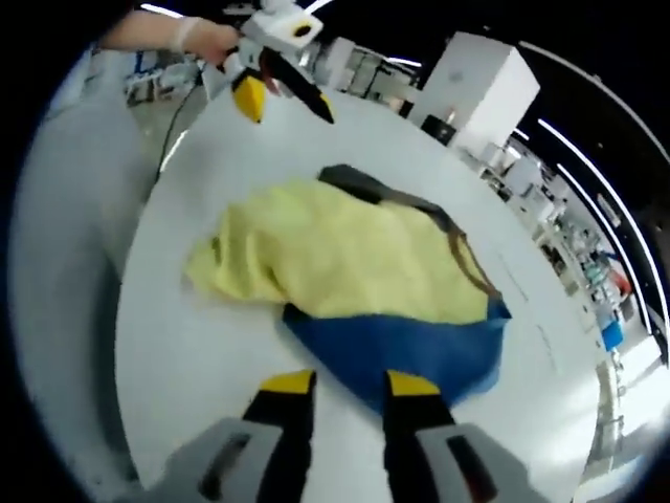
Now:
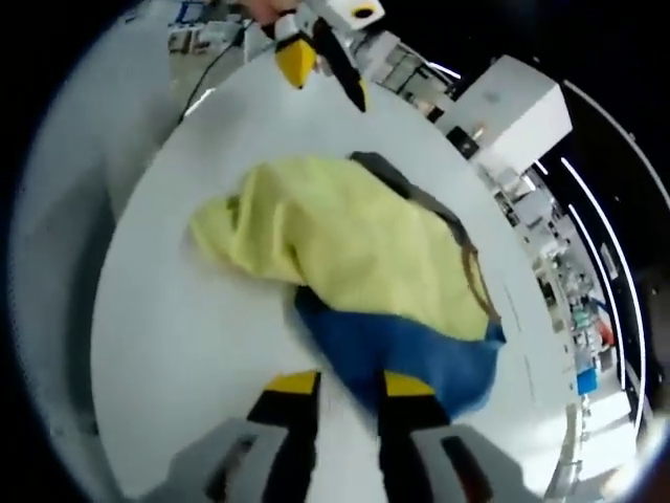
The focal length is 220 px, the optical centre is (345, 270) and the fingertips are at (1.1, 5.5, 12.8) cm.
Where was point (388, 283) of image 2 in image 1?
[365, 285]
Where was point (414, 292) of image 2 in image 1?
[396, 289]
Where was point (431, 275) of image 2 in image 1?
[416, 268]
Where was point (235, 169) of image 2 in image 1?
[214, 209]
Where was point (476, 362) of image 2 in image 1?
[479, 343]
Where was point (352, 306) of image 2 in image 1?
[334, 312]
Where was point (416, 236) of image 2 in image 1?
[394, 234]
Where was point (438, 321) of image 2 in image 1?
[428, 310]
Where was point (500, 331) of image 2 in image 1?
[503, 307]
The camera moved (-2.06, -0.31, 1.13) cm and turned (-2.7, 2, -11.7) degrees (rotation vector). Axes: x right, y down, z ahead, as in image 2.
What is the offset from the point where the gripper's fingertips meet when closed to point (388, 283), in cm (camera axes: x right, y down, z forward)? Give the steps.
Match in image 1: (365, 285)
Lens distortion: small
With the camera's turn undone = (365, 285) rotated by (2.7, -2, 11.7) degrees = (355, 278)
Shift in x = 355 - 388 = -33 px
Pixels from centre = 355 - 345 = 10 px
Depth = (focal length · move right - pixels from centre · move ahead) / shift = (220 · (-2.06) - 10 · 1.13) / (-33) = (-453.2 - 11.3) / (-33) = -464.5 / (-33) = 14.1 cm
Right of the camera = (x - centre x) · depth / focal length = (388 - 345) · 14.1 / 220 = 2.8 cm
Down from the camera = (y - centre y) · depth / focal length = (283 - 270) · 14.1 / 220 = 0.8 cm
From the fingertips = (right, down, depth) - fingertips = (2.8, 0.8, 14.1) - (1.1, 5.5, 12.8) = (1.7, -4.7, 1.3) cm
Is that point where the fingertips would close? no
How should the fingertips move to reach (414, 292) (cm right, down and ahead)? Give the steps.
Match in image 1: (396, 289)
Lens distortion: small
With the camera's turn undone = (396, 289) rotated by (2.7, -2, 11.7) degrees = (384, 288)
Shift in x = 384 - 414 = -30 px
Pixels from centre = 384 - 345 = 39 px
Depth = (focal length · move right - pixels from centre · move ahead) / shift = (220 · (-2.06) - 39 · 1.13) / (-30) = (-453.2 - 44.07) / (-30) = -497.27 / (-30) = 16.6 cm
Right of the camera ≈ 5.3 cm
Down from the camera ≈ 1.8 cm
From the fingertips = (right, down, depth) - fingertips = (5.3, 1.8, 16.6) - (1.1, 5.5, 12.8) = (4.2, -3.7, 3.8) cm
Is that point where the fingertips would close? no
